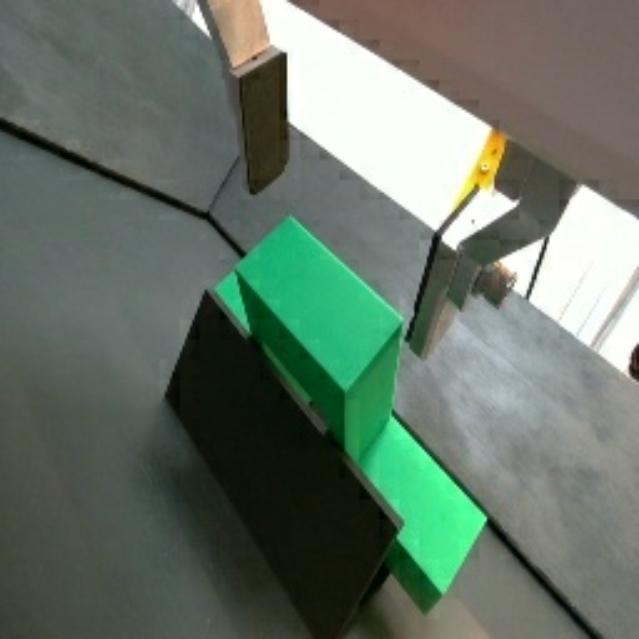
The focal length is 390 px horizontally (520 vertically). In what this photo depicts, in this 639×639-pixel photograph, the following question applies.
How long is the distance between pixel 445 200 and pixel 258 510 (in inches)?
22.09

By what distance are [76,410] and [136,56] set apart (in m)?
0.395

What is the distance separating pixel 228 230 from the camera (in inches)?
20.26

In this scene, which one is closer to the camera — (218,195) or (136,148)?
(136,148)

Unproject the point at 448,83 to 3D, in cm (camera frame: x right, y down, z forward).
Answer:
(2.3, -3.0, 6.5)

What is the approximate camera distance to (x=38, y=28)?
0.356 m

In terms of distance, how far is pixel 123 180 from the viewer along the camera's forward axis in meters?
0.427

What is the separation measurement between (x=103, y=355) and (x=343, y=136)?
2.021ft

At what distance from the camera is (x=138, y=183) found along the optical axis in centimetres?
43.6

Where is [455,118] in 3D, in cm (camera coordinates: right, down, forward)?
(21.8, -23.2, 58.9)

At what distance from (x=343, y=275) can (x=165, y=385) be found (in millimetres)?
115

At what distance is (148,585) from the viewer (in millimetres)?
125

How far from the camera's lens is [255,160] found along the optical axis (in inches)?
5.89

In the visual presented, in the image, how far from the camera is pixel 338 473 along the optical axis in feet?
0.484

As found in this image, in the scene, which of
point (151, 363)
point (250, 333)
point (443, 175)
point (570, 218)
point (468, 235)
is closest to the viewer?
point (468, 235)

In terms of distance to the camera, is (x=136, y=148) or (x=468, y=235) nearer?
(x=468, y=235)

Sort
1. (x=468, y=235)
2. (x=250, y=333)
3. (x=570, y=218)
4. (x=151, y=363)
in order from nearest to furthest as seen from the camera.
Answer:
1. (x=468, y=235)
2. (x=250, y=333)
3. (x=151, y=363)
4. (x=570, y=218)

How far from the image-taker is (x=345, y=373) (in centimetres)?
12.8

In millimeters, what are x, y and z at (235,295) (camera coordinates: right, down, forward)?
(-43, -11, 222)

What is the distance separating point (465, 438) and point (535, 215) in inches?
12.06

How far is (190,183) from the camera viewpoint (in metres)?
0.501

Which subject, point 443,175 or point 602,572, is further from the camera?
point 443,175

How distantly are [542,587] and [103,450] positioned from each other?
1.068 ft
